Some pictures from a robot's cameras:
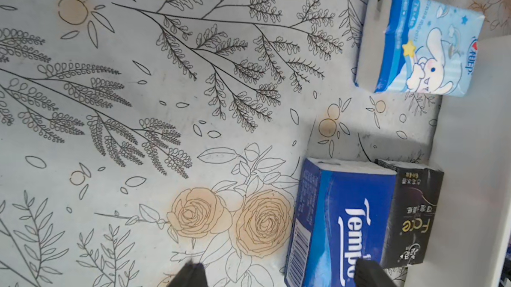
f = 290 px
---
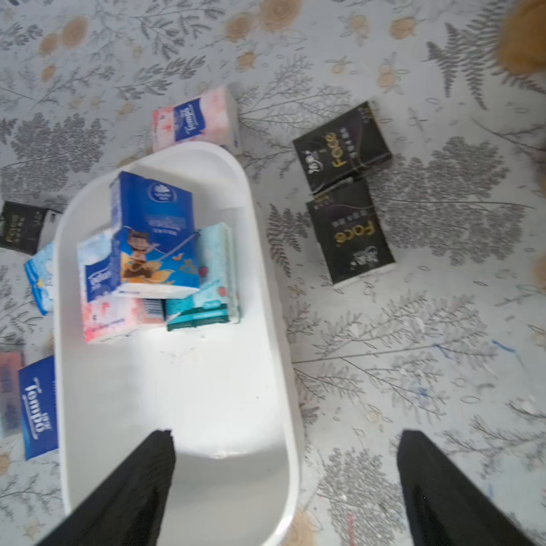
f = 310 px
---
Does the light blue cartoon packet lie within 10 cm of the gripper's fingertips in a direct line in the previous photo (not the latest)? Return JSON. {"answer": false}
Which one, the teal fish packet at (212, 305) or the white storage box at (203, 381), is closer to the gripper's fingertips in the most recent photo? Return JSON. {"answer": "teal fish packet"}
